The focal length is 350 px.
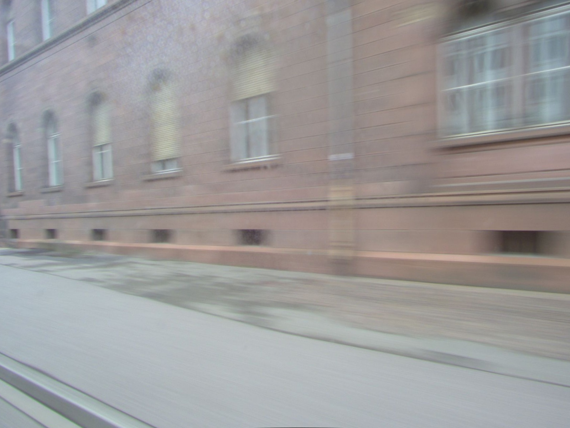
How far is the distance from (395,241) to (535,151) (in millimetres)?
2503

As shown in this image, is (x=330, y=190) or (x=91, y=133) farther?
(x=91, y=133)

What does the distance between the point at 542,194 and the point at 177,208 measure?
7.96m

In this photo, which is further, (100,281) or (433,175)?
(100,281)

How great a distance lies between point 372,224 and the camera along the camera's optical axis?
6342 millimetres

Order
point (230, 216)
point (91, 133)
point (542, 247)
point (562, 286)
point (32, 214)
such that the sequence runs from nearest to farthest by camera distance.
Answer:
point (562, 286) → point (542, 247) → point (230, 216) → point (91, 133) → point (32, 214)

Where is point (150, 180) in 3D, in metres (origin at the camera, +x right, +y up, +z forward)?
(-3.79, 0.90, 10.08)

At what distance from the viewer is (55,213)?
13121 millimetres

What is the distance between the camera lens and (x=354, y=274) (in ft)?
21.2

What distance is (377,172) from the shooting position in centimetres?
637

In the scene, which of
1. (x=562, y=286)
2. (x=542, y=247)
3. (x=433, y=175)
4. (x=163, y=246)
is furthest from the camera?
(x=163, y=246)

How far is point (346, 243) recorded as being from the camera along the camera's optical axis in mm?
6583

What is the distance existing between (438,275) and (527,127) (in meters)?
2.57

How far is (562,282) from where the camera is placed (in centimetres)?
473

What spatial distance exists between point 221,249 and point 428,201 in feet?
15.7

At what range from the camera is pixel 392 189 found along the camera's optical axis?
6242 mm

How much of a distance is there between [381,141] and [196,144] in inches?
190

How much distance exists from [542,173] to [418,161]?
1815mm

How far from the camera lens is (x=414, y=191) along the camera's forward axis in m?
6.02

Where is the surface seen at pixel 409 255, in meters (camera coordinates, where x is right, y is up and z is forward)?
(2.15, -0.70, 5.94)

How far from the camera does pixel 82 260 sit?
32.2 feet

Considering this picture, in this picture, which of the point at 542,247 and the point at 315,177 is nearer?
the point at 542,247

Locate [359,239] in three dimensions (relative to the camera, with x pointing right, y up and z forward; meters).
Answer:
(1.39, -0.45, 6.47)
